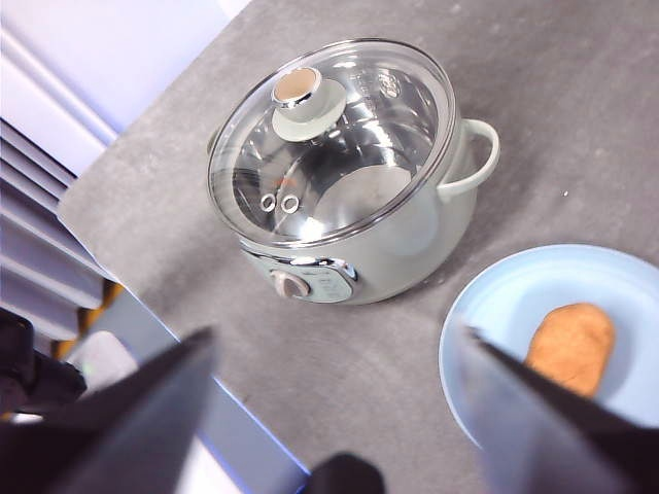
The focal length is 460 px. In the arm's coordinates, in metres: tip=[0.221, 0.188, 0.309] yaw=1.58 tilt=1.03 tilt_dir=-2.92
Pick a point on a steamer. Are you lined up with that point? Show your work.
Steamer: at (412, 236)
Going straight down, the gripper lands at: (459, 492)
Gap right in the picture ≈ 0.000 m
Gap up in the picture ≈ 0.177 m
Picture right, in the arm's axes = (cos(yaw), sin(yaw)) = (cos(1.58), sin(1.58)) = (-0.009, 1.000)
Picture up, in the arm's axes = (-sin(yaw), cos(yaw)) = (-1.000, -0.009)
Move = gap right · picture right + gap up · picture up = 0.000 · (-0.009, 1.000) + 0.177 · (-1.000, -0.009) = (-0.177, -0.002) m
Target = tip + move = (0.221, 0.188) + (-0.177, -0.002) = (0.044, 0.186) m
Distance to move = √((-0.177)² + (-0.002)²) = 0.177 m
Lined up (within 0.02 m)? 0.177 ≥ 0.02, so no
